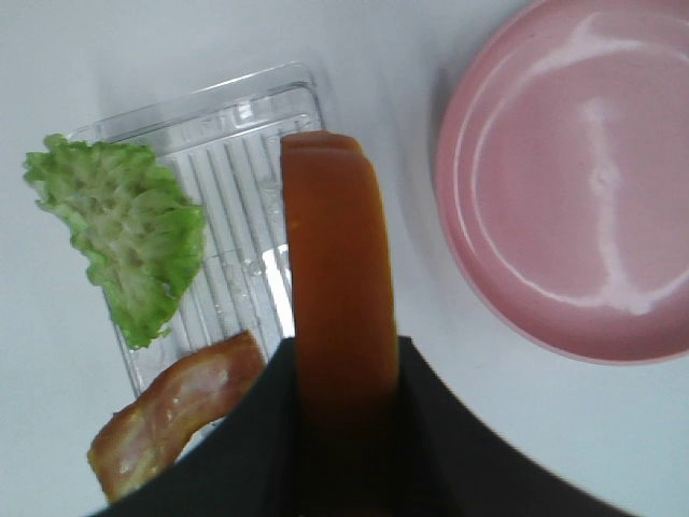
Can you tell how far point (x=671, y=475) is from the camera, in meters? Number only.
0.326

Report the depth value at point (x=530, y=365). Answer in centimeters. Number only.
32.2

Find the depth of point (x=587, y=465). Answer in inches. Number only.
12.8

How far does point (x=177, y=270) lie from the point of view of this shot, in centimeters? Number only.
30.9

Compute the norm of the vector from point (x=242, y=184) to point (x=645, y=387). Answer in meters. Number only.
0.270

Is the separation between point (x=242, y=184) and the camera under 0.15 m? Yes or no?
no

